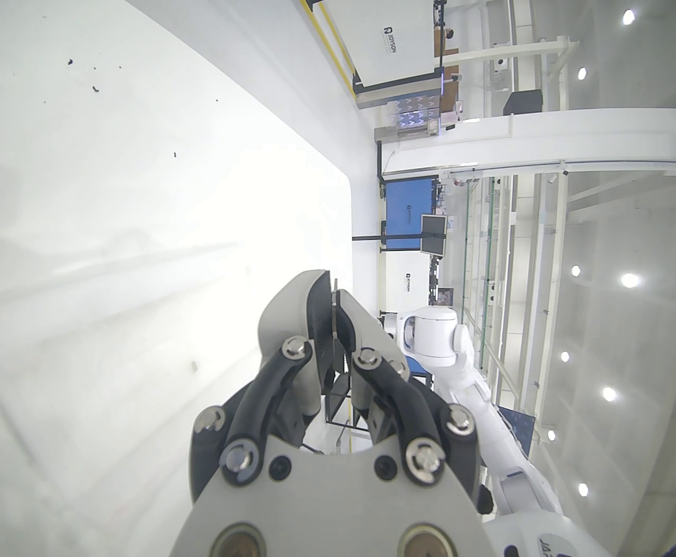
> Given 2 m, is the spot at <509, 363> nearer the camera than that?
No
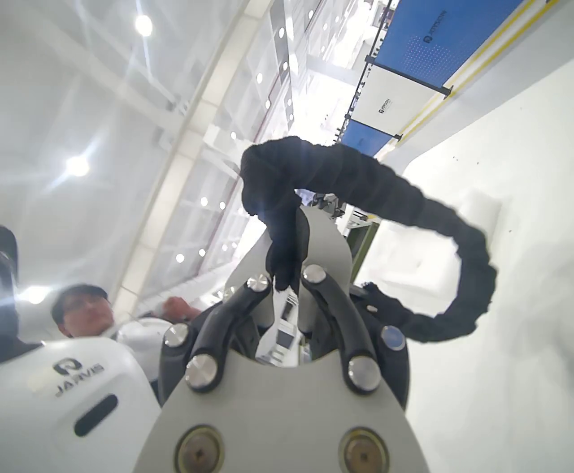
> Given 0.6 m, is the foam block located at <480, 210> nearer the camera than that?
Yes
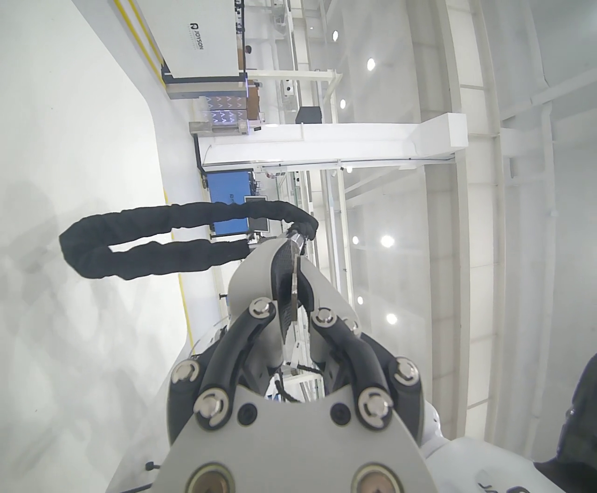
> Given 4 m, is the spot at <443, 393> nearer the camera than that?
No
